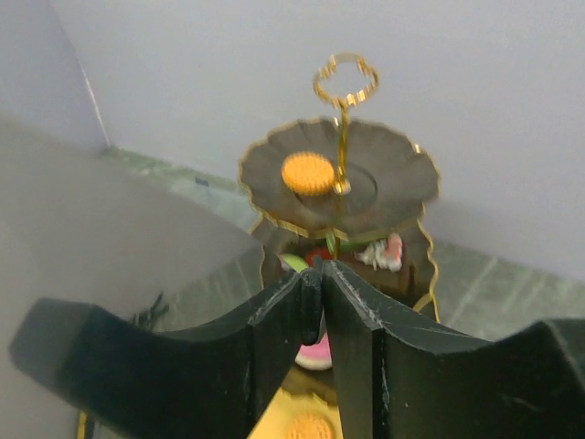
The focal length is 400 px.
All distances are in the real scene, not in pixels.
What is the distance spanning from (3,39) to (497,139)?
771mm

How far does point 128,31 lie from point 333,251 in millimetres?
514

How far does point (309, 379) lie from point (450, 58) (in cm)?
39.6

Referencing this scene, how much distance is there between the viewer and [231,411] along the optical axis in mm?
71

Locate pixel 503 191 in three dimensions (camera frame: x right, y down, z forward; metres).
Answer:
(0.271, -0.036, 0.528)

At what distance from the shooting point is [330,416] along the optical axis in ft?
1.45

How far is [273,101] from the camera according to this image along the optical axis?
60.0 cm

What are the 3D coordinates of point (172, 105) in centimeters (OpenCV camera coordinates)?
(-22.0, -20.7, 70.7)

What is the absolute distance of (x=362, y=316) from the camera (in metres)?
0.09

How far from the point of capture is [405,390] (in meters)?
0.07

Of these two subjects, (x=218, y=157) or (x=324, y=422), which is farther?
(x=218, y=157)

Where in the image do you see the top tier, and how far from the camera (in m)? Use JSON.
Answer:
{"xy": [384, 173], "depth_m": 0.364}

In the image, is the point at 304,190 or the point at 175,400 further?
the point at 304,190

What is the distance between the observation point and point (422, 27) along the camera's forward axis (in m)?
0.44

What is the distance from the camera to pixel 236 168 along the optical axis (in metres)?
0.73

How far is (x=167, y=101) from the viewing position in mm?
703

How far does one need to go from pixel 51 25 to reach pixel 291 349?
2.718 ft
